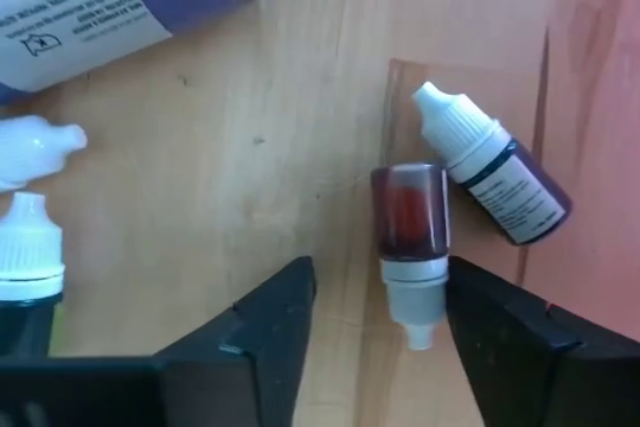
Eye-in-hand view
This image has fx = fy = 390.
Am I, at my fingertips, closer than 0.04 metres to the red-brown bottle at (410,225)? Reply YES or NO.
YES.

